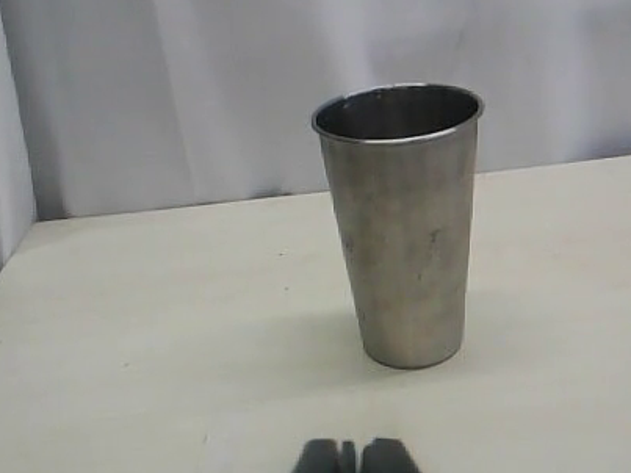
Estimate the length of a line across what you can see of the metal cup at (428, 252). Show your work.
Physical size ≈ 16.0 cm
Endpoints: (391, 86), (452, 355)
Apparent size = √((452 − 391)² + (355 − 86)²) = 276 px
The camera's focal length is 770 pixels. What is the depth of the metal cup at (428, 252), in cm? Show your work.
Depth = focal length × physical size / apparent size = 770 × 16.0 / 276 = 44.6 cm
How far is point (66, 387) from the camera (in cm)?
47.3
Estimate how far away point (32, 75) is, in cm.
62.5
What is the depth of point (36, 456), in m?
0.421
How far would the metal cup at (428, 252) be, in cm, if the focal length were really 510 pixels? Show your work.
Depth = focal length × physical size / apparent size = 510 × 16.0 / 276 = 29.6 cm
